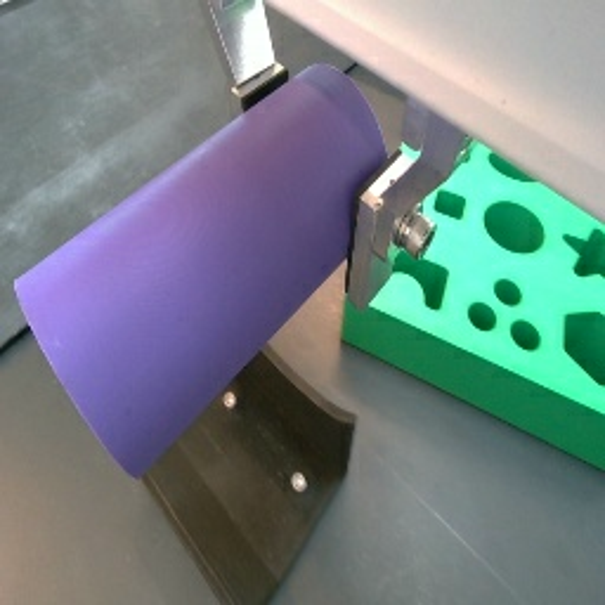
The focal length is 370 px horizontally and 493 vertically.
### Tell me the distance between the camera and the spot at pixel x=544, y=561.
About 9.8 inches.

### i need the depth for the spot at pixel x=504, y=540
It's about 10.1 inches away.

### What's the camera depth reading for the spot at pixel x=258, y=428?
Looks like 11.5 inches.

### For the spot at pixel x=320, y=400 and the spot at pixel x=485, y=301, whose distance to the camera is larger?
the spot at pixel x=485, y=301

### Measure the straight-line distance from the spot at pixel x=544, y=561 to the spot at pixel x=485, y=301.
About 5.6 inches apart.

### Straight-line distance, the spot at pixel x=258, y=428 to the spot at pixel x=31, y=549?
Somewhere around 6.8 inches.

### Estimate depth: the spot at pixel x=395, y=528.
I'd estimate 10.3 inches.

